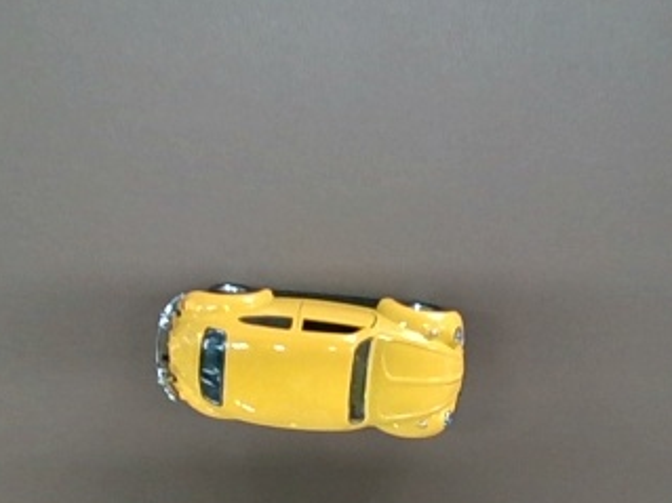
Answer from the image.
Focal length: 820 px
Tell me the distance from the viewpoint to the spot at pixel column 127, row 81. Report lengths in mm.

Roughly 289 mm from the viewpoint.

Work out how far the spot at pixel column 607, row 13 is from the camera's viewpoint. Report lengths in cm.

28.3 cm, roughly.

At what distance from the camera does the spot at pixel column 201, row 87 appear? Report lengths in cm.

Maybe 28.9 cm.

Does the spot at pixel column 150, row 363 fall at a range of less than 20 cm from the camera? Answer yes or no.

No

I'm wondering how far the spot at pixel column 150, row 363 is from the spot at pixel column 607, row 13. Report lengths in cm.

Straight line: 20.7 cm.

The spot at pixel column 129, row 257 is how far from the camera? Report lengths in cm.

The depth is 30.0 cm.

